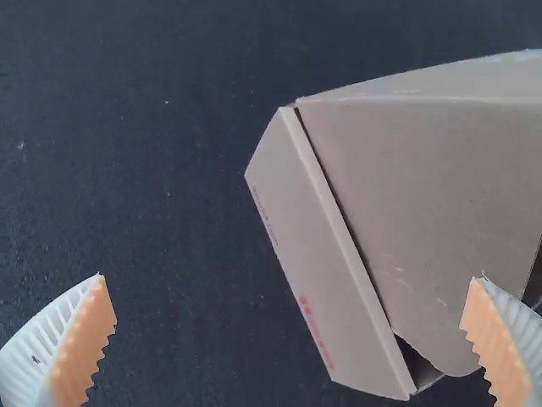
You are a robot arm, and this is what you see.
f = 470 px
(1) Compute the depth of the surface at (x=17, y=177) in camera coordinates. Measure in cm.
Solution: 22.5
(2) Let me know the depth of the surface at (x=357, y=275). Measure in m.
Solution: 0.172
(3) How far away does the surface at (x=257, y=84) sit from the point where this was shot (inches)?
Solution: 11.0
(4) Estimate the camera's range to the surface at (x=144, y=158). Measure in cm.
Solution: 25.0
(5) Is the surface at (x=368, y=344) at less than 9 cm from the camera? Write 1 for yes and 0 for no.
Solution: 0
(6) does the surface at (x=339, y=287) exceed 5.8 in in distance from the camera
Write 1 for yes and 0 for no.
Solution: 1
